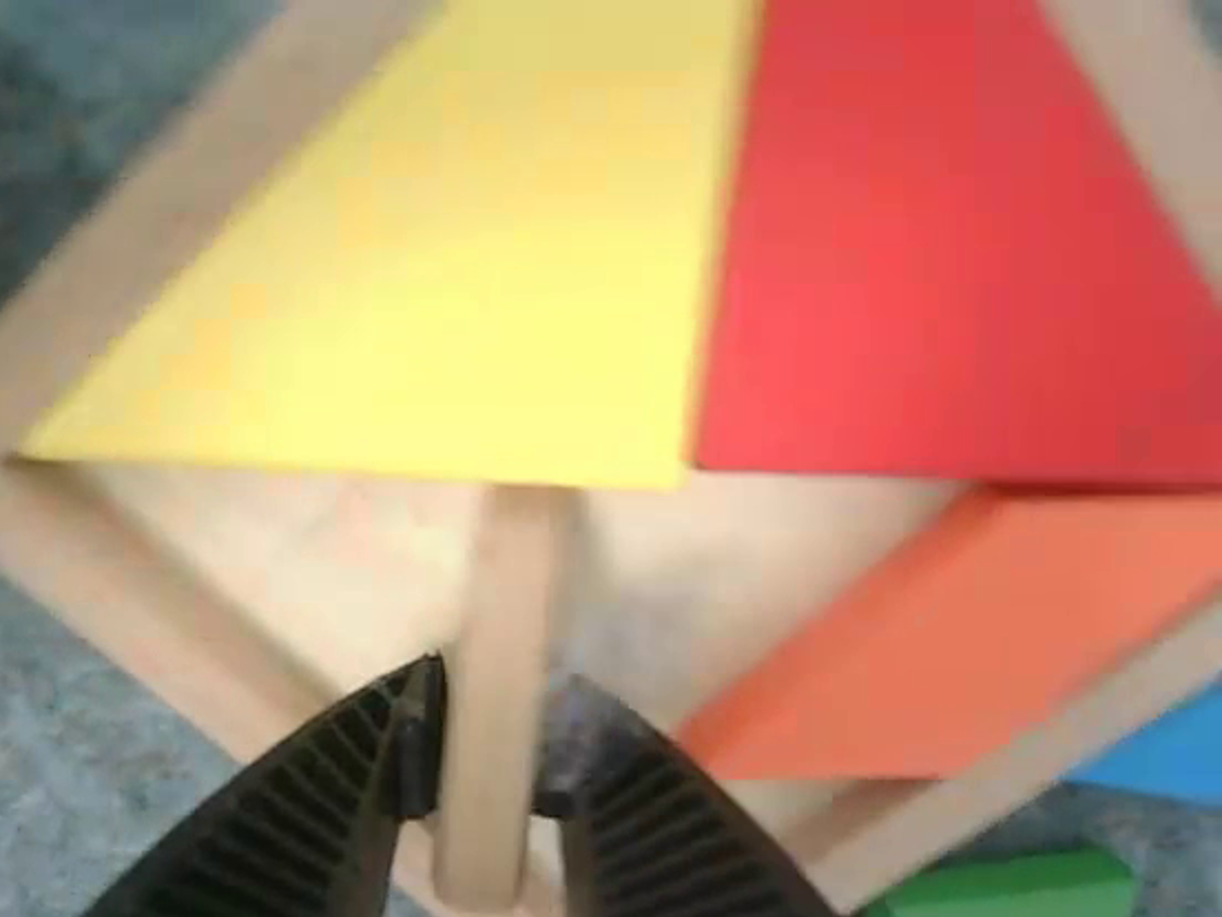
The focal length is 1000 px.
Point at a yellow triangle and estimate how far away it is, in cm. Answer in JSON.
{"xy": [472, 266], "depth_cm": 9.7}
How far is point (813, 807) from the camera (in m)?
0.130
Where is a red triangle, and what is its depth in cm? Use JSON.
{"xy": [913, 246], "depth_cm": 9.7}
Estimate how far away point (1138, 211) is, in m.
0.095
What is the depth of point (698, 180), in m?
0.094
